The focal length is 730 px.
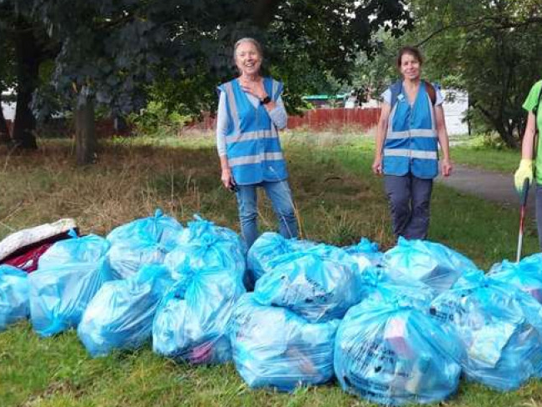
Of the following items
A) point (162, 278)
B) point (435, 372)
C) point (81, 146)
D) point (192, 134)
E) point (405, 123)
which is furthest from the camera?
point (192, 134)

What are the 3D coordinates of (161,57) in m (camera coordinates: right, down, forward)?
(-1.07, -1.42, 7.03)

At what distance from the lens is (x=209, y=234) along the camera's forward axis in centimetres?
460

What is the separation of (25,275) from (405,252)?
2.46 meters

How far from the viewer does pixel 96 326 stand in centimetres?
395

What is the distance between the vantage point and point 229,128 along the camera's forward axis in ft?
16.4

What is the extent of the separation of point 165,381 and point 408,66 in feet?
8.90

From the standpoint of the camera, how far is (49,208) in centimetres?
805

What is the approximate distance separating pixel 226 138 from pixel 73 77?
2.81 m

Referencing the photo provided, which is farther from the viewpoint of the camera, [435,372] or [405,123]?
[405,123]

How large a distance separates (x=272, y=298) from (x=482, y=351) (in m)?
1.04

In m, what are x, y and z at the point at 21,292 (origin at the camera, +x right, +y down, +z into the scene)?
(-1.59, 0.56, 4.55)

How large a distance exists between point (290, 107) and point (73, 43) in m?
8.72

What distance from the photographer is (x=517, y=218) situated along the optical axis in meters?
8.16

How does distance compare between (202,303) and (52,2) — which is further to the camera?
(52,2)

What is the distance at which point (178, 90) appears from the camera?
1336cm

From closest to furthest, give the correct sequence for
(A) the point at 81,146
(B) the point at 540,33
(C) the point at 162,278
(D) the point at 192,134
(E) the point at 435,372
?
(E) the point at 435,372 < (C) the point at 162,278 < (A) the point at 81,146 < (B) the point at 540,33 < (D) the point at 192,134

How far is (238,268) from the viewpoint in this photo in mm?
4375

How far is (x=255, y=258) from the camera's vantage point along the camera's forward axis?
4558 mm

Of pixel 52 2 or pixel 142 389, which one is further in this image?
pixel 52 2

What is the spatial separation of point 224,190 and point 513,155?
1339cm

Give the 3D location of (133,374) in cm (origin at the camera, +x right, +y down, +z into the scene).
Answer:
(-71, 88, 370)

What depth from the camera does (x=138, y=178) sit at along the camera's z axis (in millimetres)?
9294
